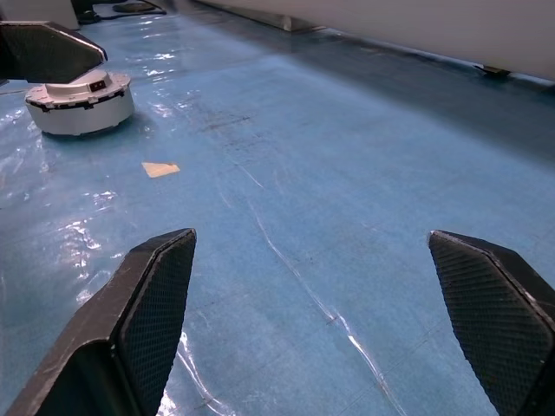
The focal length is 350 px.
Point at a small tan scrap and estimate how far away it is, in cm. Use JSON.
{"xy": [161, 168], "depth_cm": 30.9}
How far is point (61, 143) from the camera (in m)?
0.35
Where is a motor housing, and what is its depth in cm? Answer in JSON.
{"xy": [77, 113], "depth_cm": 32.8}
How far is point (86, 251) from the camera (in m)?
0.23
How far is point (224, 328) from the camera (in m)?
0.18
